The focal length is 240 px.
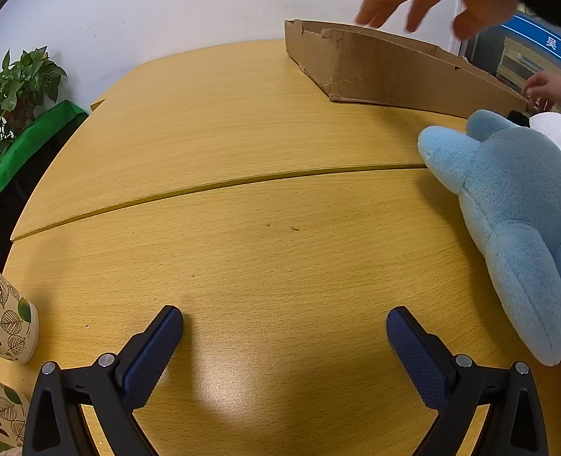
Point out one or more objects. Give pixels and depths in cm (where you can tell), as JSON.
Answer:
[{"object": "wooden table", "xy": [249, 249], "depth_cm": 14.4}, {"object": "shallow cardboard box", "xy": [388, 70], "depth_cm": 21.6}, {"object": "blue plush toy", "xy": [527, 217]}, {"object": "potted plant", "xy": [12, 94]}]

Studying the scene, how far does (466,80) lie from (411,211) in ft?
0.836

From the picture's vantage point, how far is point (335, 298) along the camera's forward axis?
0.125 m

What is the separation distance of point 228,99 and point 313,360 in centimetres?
30.4

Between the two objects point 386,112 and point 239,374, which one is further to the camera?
point 386,112

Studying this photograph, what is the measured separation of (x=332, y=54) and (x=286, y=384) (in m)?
0.281

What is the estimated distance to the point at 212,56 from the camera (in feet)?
1.654

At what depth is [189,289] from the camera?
128 mm

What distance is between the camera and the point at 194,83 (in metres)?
0.345

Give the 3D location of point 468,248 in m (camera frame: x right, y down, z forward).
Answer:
(0.136, 0.014, 0.138)

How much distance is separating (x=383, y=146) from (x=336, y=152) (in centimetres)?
5.1

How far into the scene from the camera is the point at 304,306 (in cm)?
12.3

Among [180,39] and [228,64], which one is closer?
[228,64]

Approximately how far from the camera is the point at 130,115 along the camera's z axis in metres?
0.287

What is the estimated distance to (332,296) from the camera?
0.412ft

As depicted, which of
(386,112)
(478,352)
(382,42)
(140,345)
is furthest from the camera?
(386,112)

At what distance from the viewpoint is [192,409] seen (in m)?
0.085

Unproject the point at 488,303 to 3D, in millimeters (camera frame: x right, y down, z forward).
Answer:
(136, 48, 110)
